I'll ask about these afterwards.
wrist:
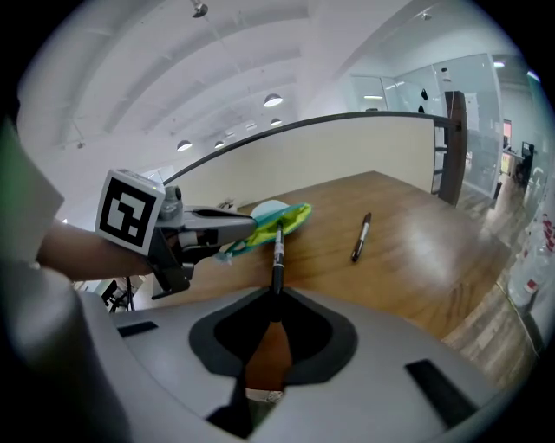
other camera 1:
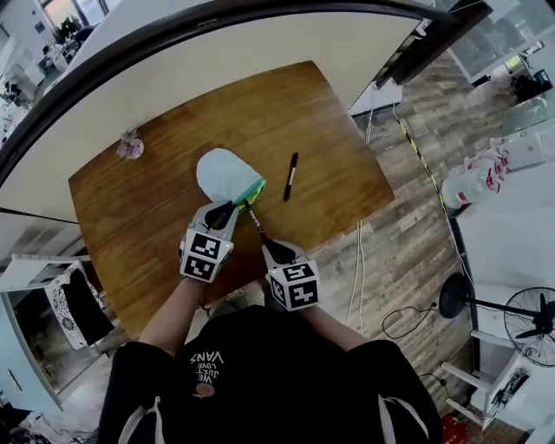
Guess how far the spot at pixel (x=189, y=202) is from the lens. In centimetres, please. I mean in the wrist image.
It's roughly 60.8 cm from the lens.
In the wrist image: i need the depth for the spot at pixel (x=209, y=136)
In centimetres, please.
I'd estimate 389.8 cm.
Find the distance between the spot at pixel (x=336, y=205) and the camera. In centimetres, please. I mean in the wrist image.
It's roughly 36.7 cm from the lens.
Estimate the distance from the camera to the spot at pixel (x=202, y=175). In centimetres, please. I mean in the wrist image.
It's about 54.1 cm away.
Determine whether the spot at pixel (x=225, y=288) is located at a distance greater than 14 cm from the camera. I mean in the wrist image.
Yes
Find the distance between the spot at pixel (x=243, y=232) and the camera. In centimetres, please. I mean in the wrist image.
It's about 17.7 cm away.
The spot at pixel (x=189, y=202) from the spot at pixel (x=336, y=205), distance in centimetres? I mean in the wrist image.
Best guess: 68.8 cm.
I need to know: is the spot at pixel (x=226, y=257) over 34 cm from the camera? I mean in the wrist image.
No
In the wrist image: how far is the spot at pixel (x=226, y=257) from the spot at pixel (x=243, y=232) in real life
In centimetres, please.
5.6 cm
